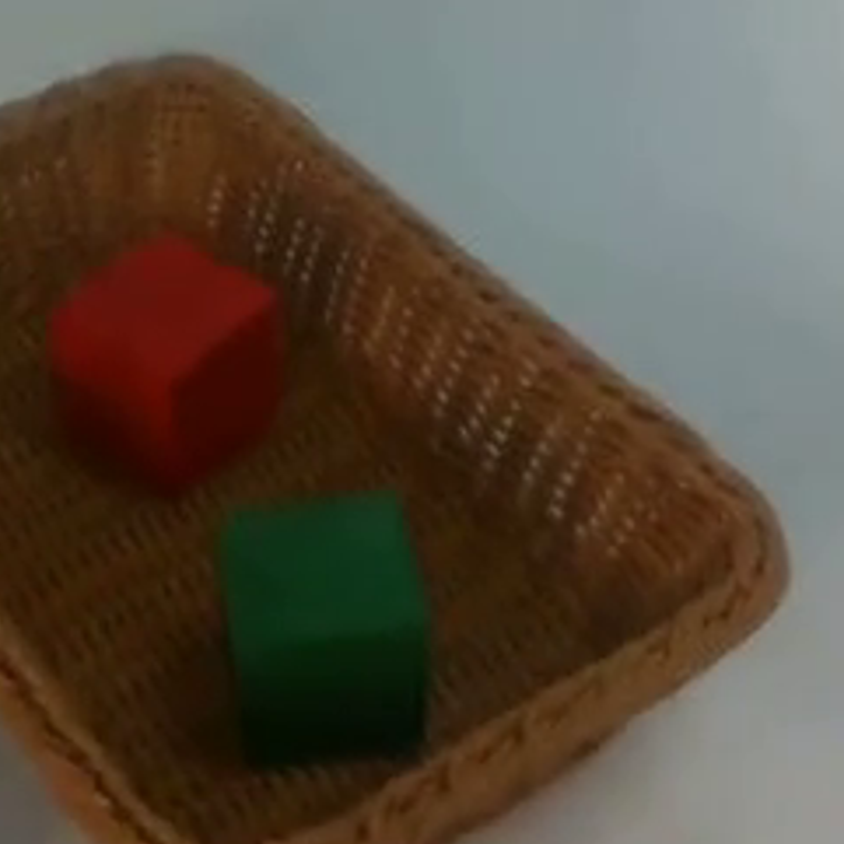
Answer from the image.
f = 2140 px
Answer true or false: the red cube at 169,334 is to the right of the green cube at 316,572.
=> False.
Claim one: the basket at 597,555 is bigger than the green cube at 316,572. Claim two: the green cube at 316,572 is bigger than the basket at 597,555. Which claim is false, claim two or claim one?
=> Claim two.
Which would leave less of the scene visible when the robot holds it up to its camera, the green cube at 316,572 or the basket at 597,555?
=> The basket.
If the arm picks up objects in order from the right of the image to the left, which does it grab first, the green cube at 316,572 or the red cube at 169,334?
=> The green cube.
